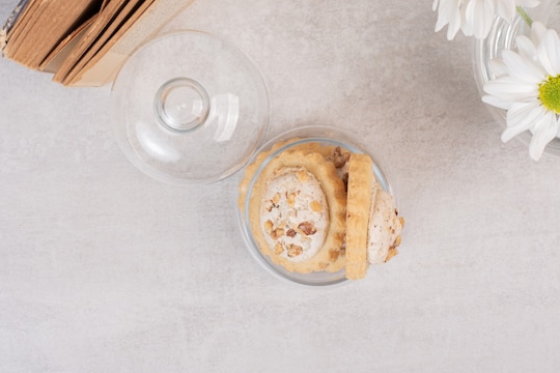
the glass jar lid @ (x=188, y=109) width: 0.096 m
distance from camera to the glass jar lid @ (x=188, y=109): 0.597 m
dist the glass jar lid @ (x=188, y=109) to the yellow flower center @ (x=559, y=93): 0.244 m
